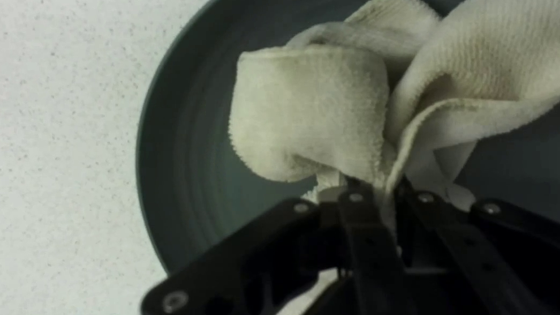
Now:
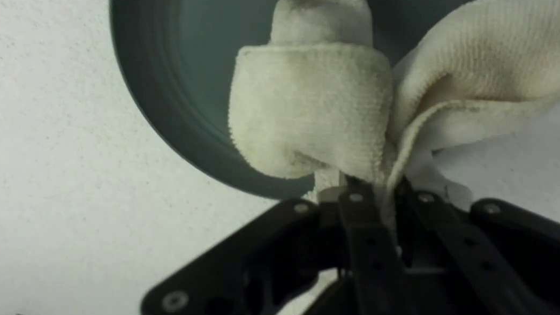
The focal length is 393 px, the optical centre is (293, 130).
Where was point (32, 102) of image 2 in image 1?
[38, 223]
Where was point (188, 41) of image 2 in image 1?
[231, 176]
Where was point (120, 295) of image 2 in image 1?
out of view
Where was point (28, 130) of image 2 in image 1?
[29, 253]
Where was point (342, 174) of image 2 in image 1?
moved
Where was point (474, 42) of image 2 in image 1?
moved
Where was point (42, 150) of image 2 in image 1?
[41, 278]
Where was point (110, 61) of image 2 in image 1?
[133, 187]
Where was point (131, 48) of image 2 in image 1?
[160, 184]
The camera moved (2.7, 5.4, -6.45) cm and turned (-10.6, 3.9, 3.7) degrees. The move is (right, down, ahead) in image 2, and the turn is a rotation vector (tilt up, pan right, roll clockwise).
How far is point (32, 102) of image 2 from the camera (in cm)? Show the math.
Match in image 1: (38, 223)
Lens distortion: small
Without the rotation = (38, 223) rotated by (10.6, -3.9, -3.7) degrees = (11, 168)
Disparity in y = 168 - 102 = 66 px
Pixels from centre = 168 - 130 = 38 px
Depth = (focal length × move down - pixels from centre × move ahead) / disparity = (393 × 5.4 - 38 × (-6.45)) / 66 = (2122.2 - (-245.1)) / 66 = 2367.3 / 66 = 35.9 cm
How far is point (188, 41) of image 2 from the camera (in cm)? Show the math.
Match in image 1: (231, 176)
Lens distortion: small
Without the rotation = (231, 176) rotated by (10.6, -3.9, -3.7) degrees = (204, 108)
Disparity in y = 108 - 41 = 67 px
Pixels from centre = 108 - 130 = -22 px
Depth = (focal length × move down - pixels from centre × move ahead) / disparity = (393 × 5.4 - (-22) × (-6.45)) / 67 = (2122.2 - 141.9) / 67 = 1980.3 / 67 = 29.6 cm
